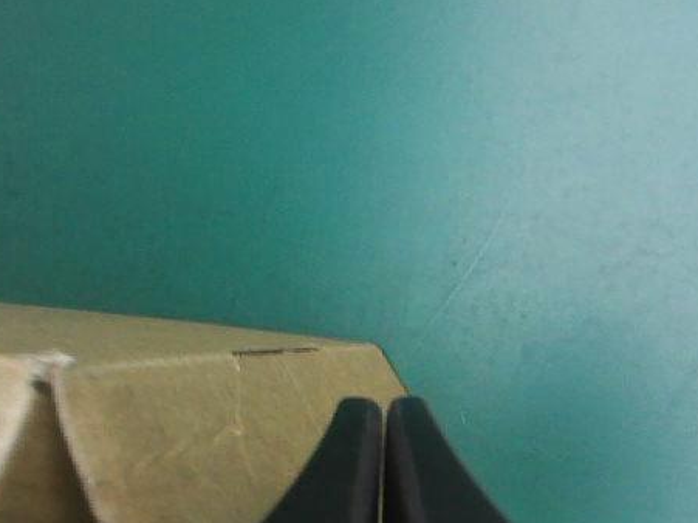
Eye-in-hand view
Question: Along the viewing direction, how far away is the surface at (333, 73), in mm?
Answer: Somewhere near 305 millimeters.

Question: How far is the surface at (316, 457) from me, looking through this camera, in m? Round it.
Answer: About 0.10 meters.

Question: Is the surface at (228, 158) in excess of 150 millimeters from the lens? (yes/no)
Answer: yes

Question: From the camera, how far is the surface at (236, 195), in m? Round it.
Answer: Its depth is about 0.31 meters.

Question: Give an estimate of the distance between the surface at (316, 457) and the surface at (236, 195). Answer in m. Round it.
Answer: They're about 0.22 meters apart.

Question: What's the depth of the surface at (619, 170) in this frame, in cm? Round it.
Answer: About 27 centimeters.

